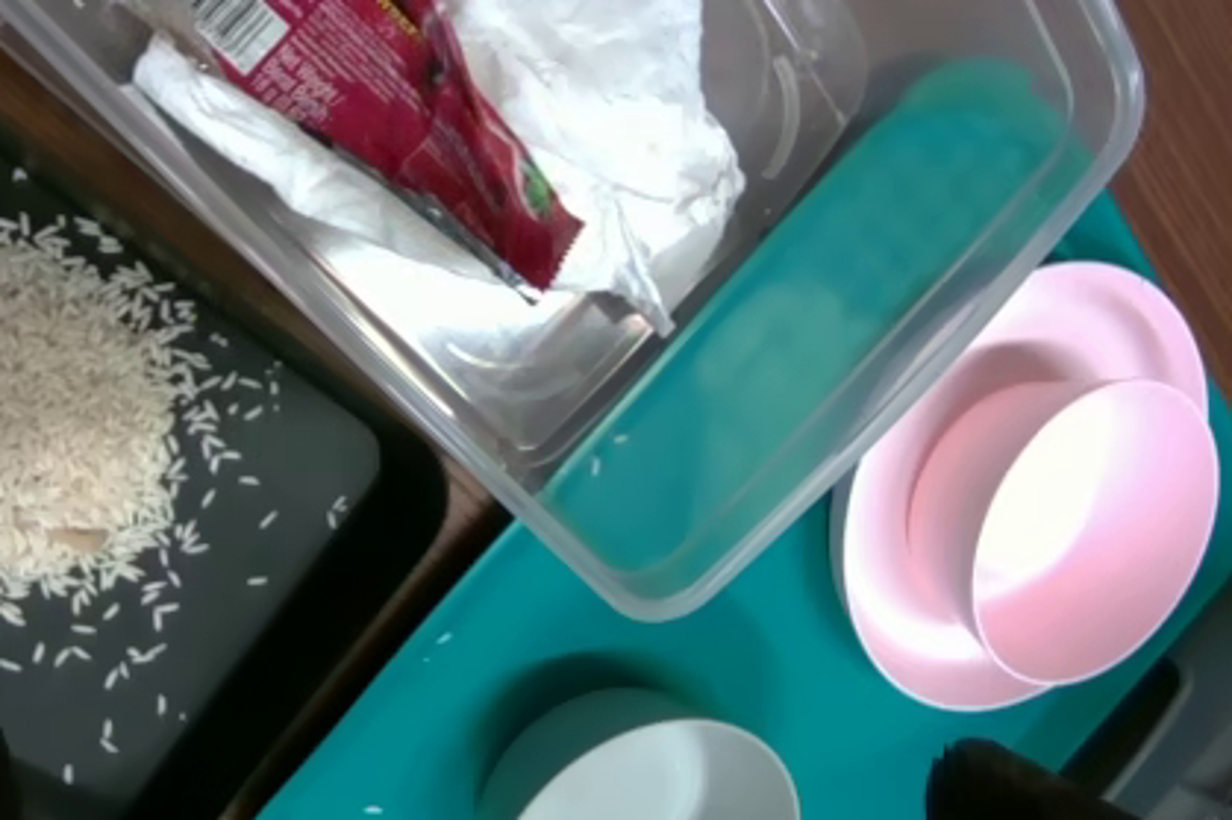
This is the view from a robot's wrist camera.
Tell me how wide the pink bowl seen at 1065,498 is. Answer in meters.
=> 0.119 meters
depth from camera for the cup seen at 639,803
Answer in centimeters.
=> 37.3 centimeters
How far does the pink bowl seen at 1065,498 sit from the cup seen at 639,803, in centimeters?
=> 21.7 centimeters
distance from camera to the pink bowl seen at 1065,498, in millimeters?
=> 394 millimeters
